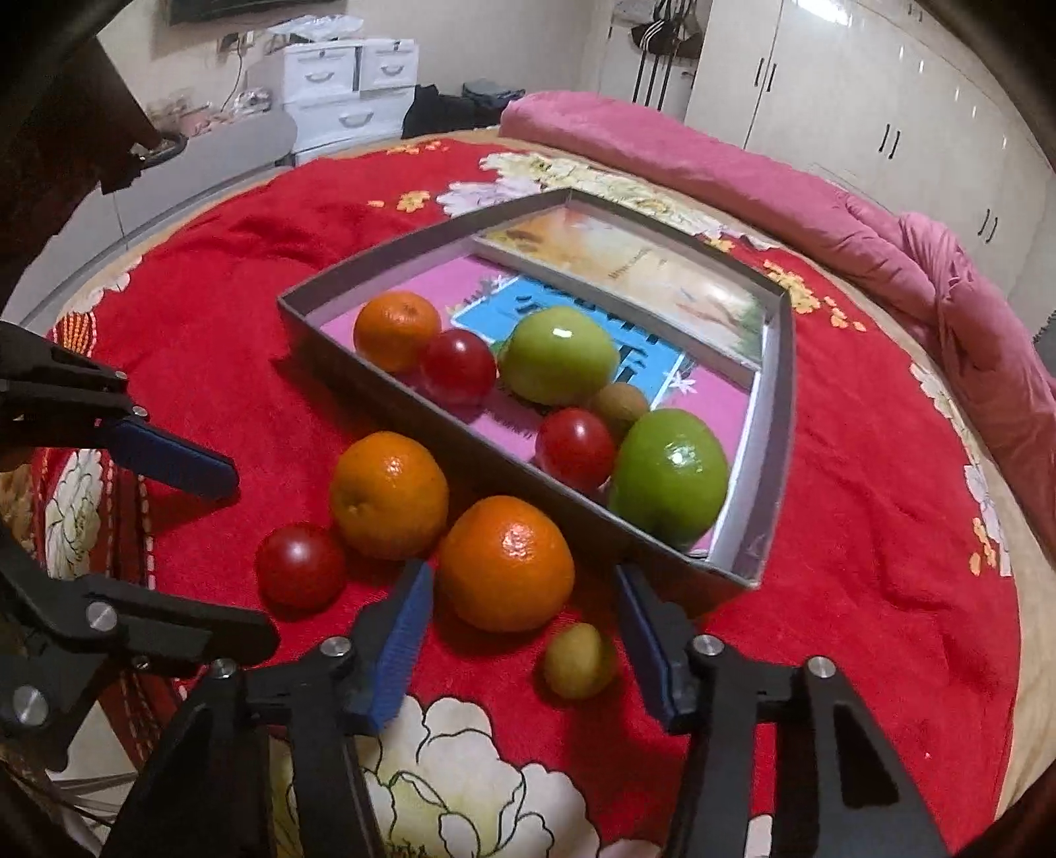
would the smaller red tomato at (460,373) be more than 2 cm across
=> yep
How wide is the small green fruit at (555,358), so I know how far to open the claw, in centimetres? Tell me briefly.
=> 4.1 cm, roughly.
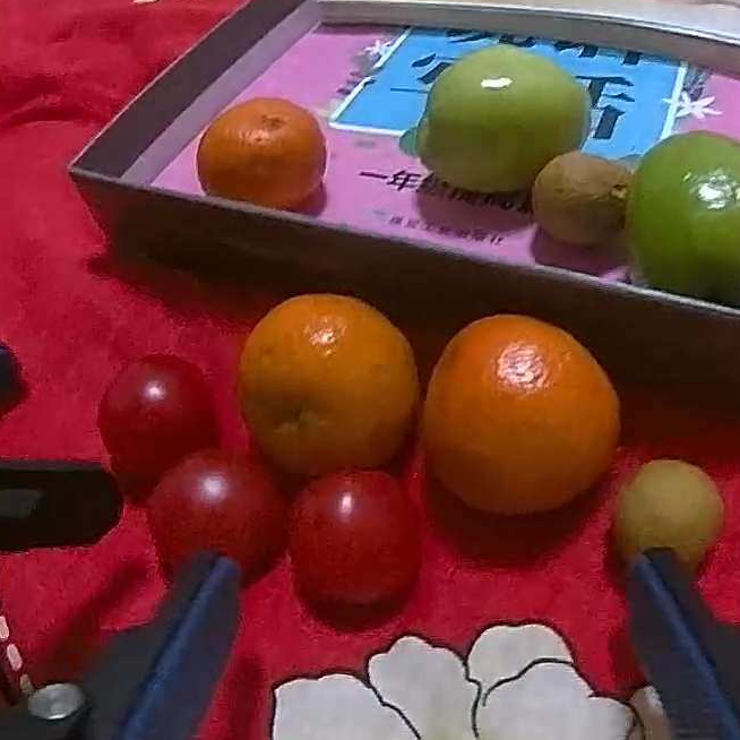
How wide is the orange at (523,415), so I know how far to open the claw, in centimetres? Tell me briefly.
=> 4.0 cm, roughly.
